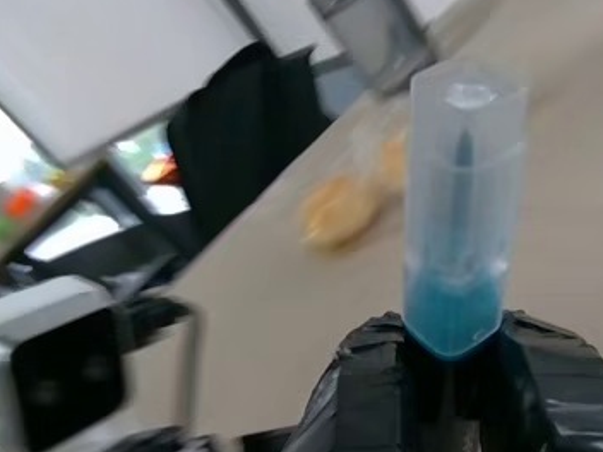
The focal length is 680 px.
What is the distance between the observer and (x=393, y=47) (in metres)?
0.676

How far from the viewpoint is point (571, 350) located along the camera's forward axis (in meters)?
0.074

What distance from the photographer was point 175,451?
0.716 feet

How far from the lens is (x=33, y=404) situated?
21.7 cm

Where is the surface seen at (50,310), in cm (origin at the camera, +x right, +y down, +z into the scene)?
(-8.1, 2.8, 22.6)

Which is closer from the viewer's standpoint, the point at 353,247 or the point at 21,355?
the point at 21,355

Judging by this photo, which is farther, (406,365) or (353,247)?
(353,247)

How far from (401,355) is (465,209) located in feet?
0.067

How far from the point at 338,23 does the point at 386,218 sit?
0.263m

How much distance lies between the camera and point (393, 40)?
674 mm

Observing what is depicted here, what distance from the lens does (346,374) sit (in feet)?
0.246

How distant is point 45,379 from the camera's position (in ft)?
0.718

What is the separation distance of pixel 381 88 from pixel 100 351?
1.727ft

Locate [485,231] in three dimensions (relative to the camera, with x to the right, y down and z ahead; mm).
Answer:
(20, 1, 72)

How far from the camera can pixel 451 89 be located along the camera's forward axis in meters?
0.071

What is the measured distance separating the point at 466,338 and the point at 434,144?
0.077 feet

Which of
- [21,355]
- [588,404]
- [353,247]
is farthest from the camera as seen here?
[353,247]

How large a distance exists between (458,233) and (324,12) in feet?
2.064

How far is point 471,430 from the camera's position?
0.083m

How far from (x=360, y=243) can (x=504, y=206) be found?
41.1cm

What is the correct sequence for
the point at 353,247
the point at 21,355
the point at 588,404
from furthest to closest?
1. the point at 353,247
2. the point at 21,355
3. the point at 588,404

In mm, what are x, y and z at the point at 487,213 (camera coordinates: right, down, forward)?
(20, -1, 72)
